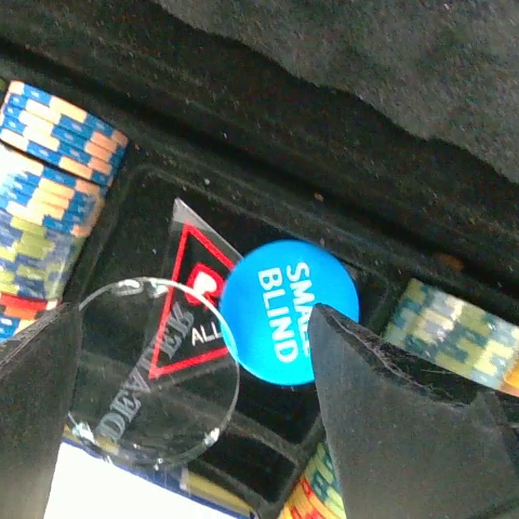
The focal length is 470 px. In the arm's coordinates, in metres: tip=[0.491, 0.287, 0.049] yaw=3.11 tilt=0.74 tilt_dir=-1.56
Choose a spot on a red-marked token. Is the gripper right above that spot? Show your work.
Red-marked token: pixel (197, 297)
Where the gripper would land: (196, 307)
Error right in the picture: about 0.000 m
Error up in the picture: about 0.003 m
Picture right, in the arm's axes = (cos(yaw), sin(yaw)) = (cos(3.11), sin(3.11)) = (-1.000, 0.032)
Picture up, in the arm's axes = (-sin(yaw), cos(yaw)) = (-0.032, -1.000)
Move = error right * picture right + error up * picture up = 0.000 * (-1.000, 0.032) + 0.003 * (-0.032, -1.000) = (0.000, -0.003) m
New position = tip + move = (0.491, 0.287) + (0.000, -0.003) = (0.491, 0.284) m
Length of the move = sqrt(0.000^2 + (-0.003)^2) = 0.003 m
Lined up (within 0.02 m)? 0.003 < 0.02, so yes
